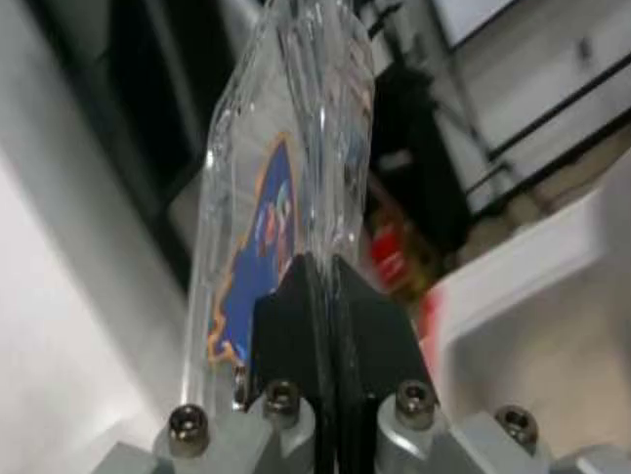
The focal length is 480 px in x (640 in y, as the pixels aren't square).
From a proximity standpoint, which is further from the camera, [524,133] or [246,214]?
[524,133]

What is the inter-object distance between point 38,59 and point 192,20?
10.74 inches

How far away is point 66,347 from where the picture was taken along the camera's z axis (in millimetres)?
726

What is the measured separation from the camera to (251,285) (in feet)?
0.536

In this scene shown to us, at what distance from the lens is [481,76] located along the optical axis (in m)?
2.470

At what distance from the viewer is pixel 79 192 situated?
2.516 feet

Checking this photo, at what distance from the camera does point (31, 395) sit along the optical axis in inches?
29.85

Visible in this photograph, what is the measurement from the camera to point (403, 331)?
0.111 metres

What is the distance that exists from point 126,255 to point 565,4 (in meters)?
2.317

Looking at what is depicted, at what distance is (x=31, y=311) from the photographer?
0.711 metres

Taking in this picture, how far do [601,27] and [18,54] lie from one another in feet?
8.261

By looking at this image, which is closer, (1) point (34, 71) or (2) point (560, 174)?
(1) point (34, 71)

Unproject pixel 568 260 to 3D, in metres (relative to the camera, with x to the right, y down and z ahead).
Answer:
(0.181, 0.014, 0.353)

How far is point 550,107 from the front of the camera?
8.209 ft

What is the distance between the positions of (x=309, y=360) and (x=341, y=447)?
1.6 cm

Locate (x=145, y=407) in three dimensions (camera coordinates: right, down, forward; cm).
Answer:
(-28.0, 21.1, 74.9)

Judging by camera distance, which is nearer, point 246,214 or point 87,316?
point 246,214

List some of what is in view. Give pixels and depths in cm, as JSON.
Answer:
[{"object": "lid", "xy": [263, 227], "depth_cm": 17.0}]
